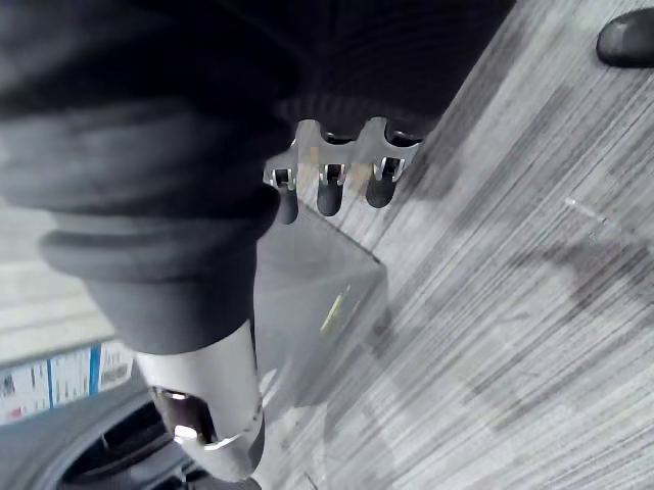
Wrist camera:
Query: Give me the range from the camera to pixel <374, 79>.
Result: Looks like 5.6 cm.
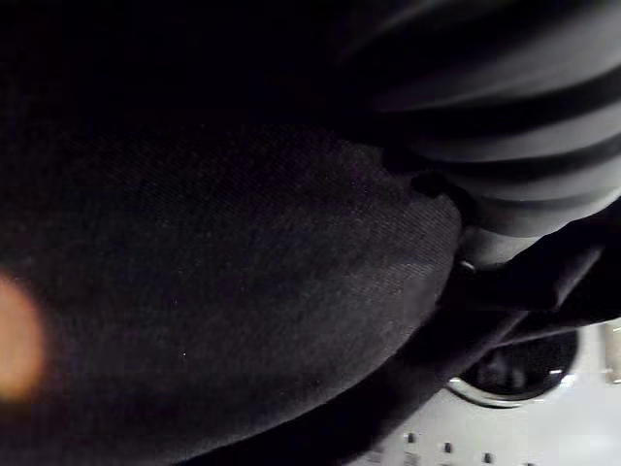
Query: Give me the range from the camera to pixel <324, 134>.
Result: Looks like 6.6 cm.
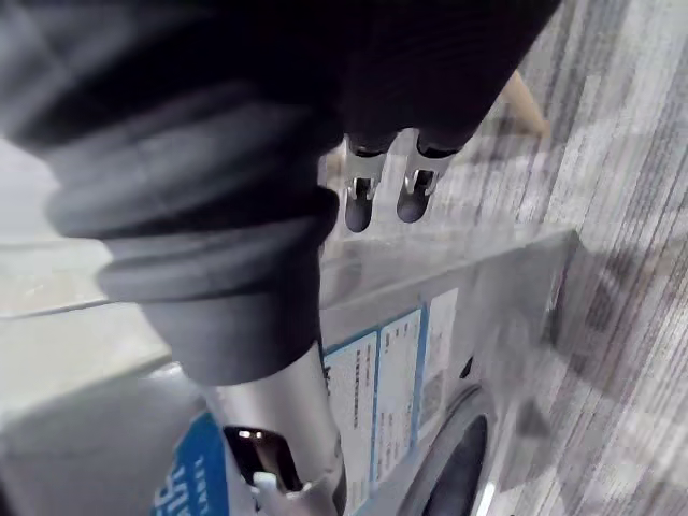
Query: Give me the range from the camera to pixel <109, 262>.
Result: Looks like 5.2 cm.
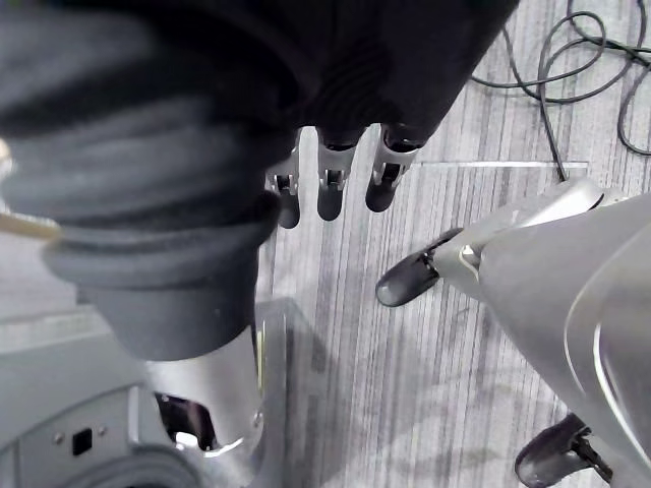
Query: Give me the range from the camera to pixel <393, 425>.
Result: Looks like 59.1 cm.
